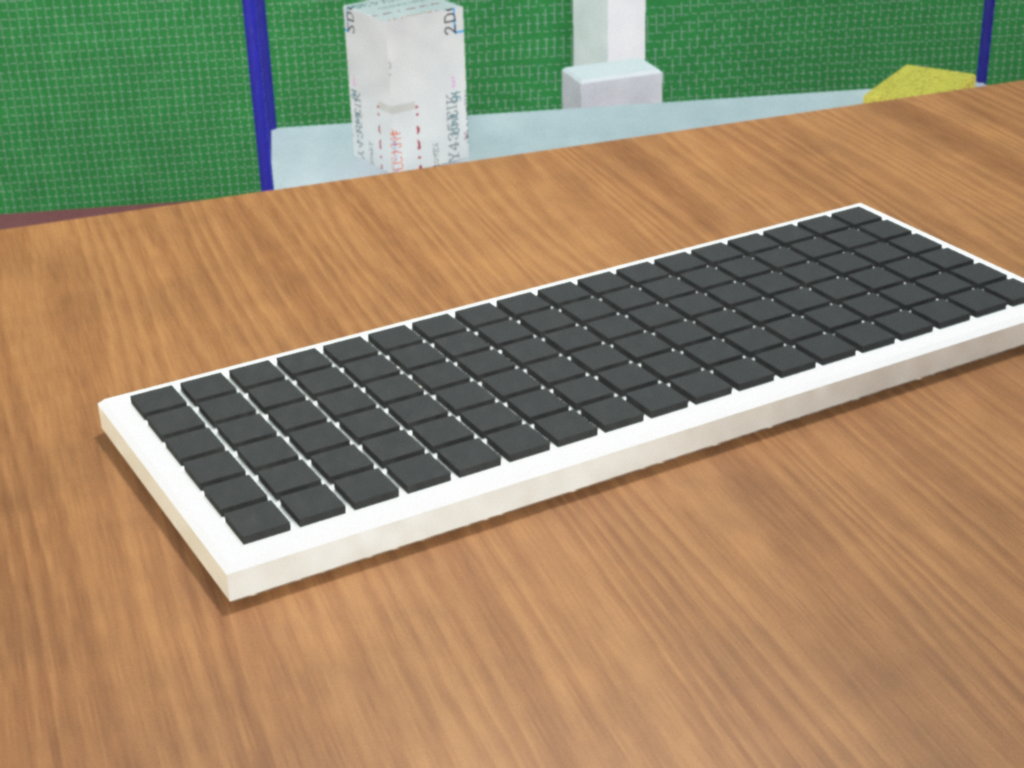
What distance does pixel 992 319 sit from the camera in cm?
64.3

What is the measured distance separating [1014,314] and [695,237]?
6.49 inches

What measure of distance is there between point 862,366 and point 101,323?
314mm

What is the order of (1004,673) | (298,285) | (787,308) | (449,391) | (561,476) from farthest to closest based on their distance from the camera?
(298,285) → (787,308) → (449,391) → (561,476) → (1004,673)

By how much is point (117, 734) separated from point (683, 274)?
1.053 feet

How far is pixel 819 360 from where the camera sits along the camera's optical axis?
613mm

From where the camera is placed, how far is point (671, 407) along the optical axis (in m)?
0.582

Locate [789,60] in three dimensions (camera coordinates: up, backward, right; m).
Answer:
(0.551, -2.819, 0.473)

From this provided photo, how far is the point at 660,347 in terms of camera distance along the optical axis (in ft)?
2.042

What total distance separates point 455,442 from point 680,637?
0.381ft

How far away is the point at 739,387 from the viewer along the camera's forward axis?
0.595 metres

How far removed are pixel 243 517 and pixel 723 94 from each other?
7.915ft

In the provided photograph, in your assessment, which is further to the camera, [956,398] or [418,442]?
[956,398]

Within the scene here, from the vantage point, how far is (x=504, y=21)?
8.941 ft

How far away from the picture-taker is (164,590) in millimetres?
518

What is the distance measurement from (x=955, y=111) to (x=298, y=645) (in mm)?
567

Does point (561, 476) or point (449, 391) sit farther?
point (449, 391)

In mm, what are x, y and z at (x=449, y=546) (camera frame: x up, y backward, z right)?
(-53, -536, -20)

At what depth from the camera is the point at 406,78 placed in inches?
52.43

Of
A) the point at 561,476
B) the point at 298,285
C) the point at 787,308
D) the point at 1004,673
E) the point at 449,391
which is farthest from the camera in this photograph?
the point at 298,285

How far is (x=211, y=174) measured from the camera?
9.122 ft

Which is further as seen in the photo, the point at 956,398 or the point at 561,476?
the point at 956,398

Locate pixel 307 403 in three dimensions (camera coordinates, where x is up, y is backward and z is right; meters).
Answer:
(-0.007, -0.590, -0.073)
